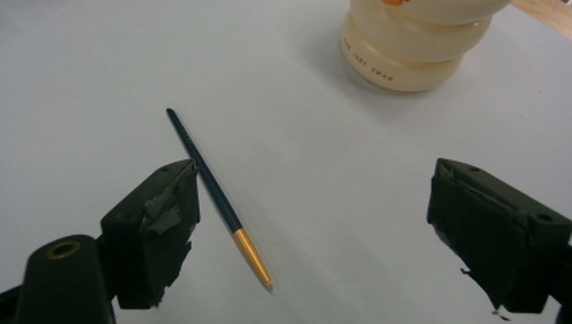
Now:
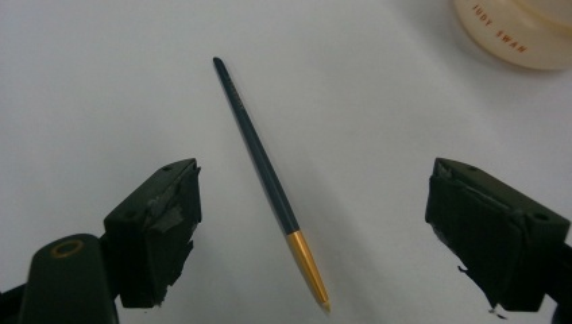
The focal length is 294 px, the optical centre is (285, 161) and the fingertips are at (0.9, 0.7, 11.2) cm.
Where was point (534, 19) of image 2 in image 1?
[396, 60]
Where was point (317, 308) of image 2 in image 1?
[263, 289]
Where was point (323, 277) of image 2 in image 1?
[265, 263]
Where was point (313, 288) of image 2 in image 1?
[257, 271]
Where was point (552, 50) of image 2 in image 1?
[409, 77]
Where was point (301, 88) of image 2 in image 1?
[239, 125]
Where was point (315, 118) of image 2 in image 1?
[251, 146]
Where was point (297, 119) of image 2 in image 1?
[237, 148]
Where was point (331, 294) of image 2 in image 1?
[273, 276]
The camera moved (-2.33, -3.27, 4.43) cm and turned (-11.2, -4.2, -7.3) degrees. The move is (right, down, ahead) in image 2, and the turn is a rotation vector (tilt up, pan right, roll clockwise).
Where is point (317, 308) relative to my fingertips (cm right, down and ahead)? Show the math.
Match in image 1: (263, 289)
Lens distortion: small
Corrected for the turn = (263, 289) rotated by (11.2, 4.2, 7.3) degrees = (274, 223)
Disparity in y = 223 − 308 = -85 px
Pixels from centre = 223 − 161 = 62 px
Depth = (focal length × move down − pixels from centre × move ahead) ÷ disparity = (294 × (-3.27) − 62 × 4.43) ÷ (-85) = (-961.38 − 274.66) ÷ (-85) = -1236.04 ÷ (-85) = 14.5 cm
Right of the camera = (x − centre x) × depth ÷ focal length = (317 − 285) × 14.5 ÷ 294 = 1.6 cm
Down from the camera = (y − centre y) × depth ÷ focal length = (308 − 161) × 14.5 ÷ 294 = 7.2 cm
Offset = (right, down, depth) − fingertips = (1.6, 7.2, 14.5) − (0.9, 0.7, 11.2) = (0.7, 6.5, 3.3) cm
Between the fingers? no
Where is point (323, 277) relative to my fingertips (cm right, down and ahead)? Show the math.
Match in image 1: (265, 263)
Lens distortion: small
Corrected for the turn = (265, 263) rotated by (11.2, 4.2, 7.3) degrees = (278, 200)
Disparity in y = 200 − 277 = -77 px
Pixels from centre = 200 − 161 = 39 px
Depth = (focal length × move down − pixels from centre × move ahead) ÷ disparity = (294 × (-3.27) − 39 × 4.43) ÷ (-77) = (-961.38 − 172.77) ÷ (-77) = -1134.15 ÷ (-77) = 14.7 cm
Right of the camera = (x − centre x) × depth ÷ focal length = (323 − 285) × 14.7 ÷ 294 = 1.9 cm
Down from the camera = (y − centre y) × depth ÷ focal length = (277 − 161) × 14.7 ÷ 294 = 5.8 cm
Offset = (right, down, depth) − fingertips = (1.9, 5.8, 14.7) − (0.9, 0.7, 11.2) = (1.0, 5.1, 3.5) cm
Between the fingers? no
